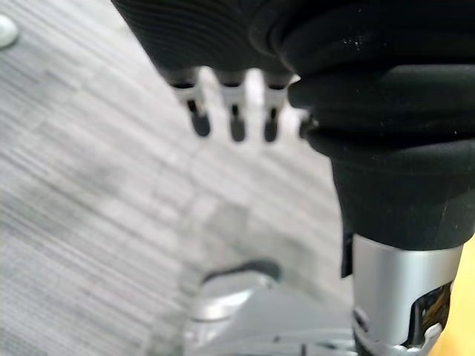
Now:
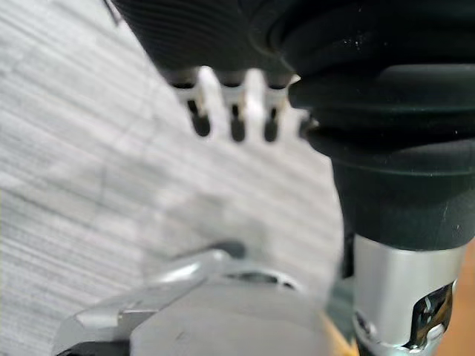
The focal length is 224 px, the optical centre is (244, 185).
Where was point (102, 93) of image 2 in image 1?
[157, 109]
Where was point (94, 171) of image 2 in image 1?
[144, 182]
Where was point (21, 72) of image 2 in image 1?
[89, 89]
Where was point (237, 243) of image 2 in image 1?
[273, 263]
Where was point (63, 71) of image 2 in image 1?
[125, 89]
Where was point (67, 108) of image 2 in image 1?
[126, 123]
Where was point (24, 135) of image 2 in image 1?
[87, 145]
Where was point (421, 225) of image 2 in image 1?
on the gripper
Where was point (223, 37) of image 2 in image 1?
on the gripper
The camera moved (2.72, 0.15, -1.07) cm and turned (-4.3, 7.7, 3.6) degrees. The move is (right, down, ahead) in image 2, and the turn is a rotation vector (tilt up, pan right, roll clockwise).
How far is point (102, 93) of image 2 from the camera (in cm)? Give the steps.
Match in image 1: (157, 109)
Lens distortion: small
Corrected for the turn = (157, 109) rotated by (4.3, -7.7, -3.6) degrees = (111, 91)
Parallax in x = 111 - 102 = 9 px, too small to triangulate
Estimated depth: about 53.0 cm
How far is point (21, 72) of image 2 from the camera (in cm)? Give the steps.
Match in image 1: (89, 89)
Lens distortion: small
Corrected for the turn = (89, 89) rotated by (4.3, -7.7, -3.6) degrees = (25, 68)
Parallax in x = 25 - 21 = 4 px, too small to triangulate
Estimated depth: about 47.9 cm
